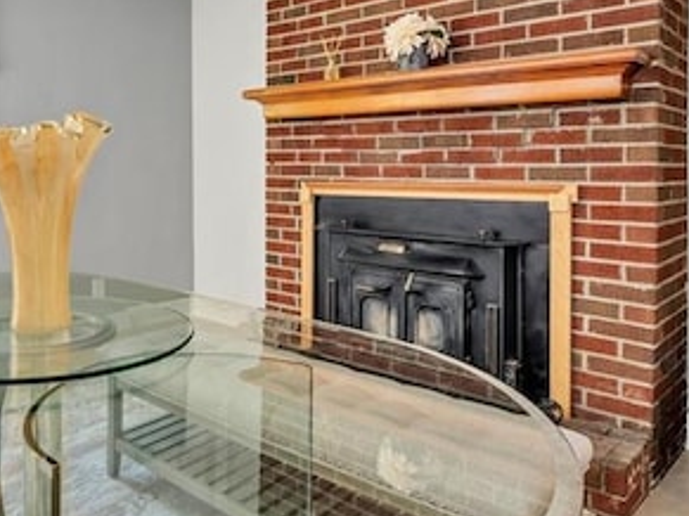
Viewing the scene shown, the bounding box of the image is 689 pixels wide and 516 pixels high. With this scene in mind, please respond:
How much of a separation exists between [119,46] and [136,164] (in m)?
0.73

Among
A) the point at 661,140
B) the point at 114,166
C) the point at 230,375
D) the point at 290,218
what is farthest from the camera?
the point at 114,166

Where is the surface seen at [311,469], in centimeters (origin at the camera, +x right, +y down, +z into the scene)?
(-8, 43, 146)

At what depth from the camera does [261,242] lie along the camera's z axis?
3.97m

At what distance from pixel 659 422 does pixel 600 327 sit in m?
0.35

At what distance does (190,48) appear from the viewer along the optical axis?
4153mm

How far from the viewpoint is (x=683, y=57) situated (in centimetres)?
258

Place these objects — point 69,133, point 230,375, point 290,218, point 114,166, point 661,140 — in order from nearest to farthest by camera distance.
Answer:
1. point 69,133
2. point 230,375
3. point 661,140
4. point 290,218
5. point 114,166

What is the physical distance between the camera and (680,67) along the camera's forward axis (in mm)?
2556

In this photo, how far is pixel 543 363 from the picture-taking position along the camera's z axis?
2.56m

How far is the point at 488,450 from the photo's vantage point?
50.8 inches

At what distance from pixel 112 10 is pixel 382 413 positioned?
3136 millimetres

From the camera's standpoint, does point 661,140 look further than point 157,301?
Yes

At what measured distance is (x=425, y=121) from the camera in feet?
8.96

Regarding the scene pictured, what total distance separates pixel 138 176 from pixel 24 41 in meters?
1.07

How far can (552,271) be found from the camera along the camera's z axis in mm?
2502

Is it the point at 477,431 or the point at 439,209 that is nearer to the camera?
the point at 477,431

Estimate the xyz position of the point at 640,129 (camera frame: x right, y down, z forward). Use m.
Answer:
(0.92, -0.43, 2.33)

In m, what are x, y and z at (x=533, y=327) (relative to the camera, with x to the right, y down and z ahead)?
(0.63, 0.22, 2.57)

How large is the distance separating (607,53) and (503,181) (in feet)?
1.86

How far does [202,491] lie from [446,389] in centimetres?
54

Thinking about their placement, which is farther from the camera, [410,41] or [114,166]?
[114,166]

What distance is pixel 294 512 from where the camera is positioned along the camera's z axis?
1.40 metres
